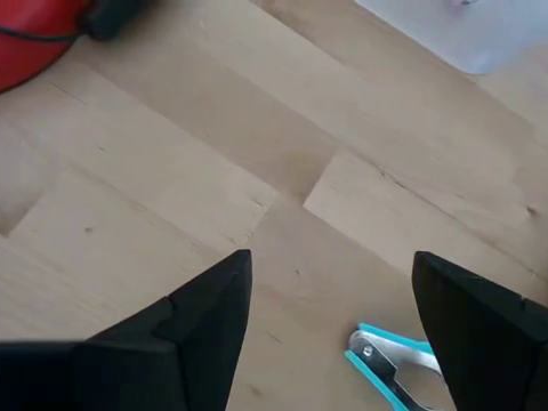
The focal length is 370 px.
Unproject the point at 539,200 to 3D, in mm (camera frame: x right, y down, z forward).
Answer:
(177, -3, 232)

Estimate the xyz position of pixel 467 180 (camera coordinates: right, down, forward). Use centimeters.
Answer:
(12.4, -1.6, 22.8)

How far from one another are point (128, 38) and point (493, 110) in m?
0.236

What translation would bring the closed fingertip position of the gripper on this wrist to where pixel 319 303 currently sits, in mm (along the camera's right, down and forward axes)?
(6, 35, 93)

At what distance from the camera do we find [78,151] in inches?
7.91

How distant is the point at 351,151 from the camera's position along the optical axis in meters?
0.221

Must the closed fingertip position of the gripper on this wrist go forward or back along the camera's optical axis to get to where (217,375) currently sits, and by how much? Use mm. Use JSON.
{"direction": "back", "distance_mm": 30}

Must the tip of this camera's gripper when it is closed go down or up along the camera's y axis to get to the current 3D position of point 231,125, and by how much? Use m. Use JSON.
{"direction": "up", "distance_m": 0.065}

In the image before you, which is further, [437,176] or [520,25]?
[520,25]

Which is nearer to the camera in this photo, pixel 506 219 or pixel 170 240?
pixel 170 240

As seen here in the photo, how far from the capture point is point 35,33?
7.44 inches

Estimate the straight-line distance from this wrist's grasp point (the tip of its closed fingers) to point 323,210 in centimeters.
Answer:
10.5

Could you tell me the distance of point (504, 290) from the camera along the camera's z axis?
0.250ft

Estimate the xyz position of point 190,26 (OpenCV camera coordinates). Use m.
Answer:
(-0.050, -0.106, 0.224)

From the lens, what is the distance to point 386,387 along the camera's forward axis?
0.597ft

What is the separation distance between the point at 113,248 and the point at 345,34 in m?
0.189

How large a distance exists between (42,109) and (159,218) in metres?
0.084

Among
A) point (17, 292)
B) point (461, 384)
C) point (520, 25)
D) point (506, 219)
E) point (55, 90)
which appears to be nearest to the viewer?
point (461, 384)

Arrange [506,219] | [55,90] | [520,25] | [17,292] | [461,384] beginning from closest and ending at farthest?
[461,384]
[17,292]
[55,90]
[506,219]
[520,25]

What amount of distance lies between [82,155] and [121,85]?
0.147 ft

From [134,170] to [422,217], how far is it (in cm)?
16.7

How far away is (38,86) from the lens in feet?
0.673

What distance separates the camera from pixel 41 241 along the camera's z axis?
19.0cm

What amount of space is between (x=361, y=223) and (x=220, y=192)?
0.082 meters

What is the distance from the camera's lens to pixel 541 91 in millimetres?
250

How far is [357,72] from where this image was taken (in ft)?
0.764

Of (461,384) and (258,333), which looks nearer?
(461,384)
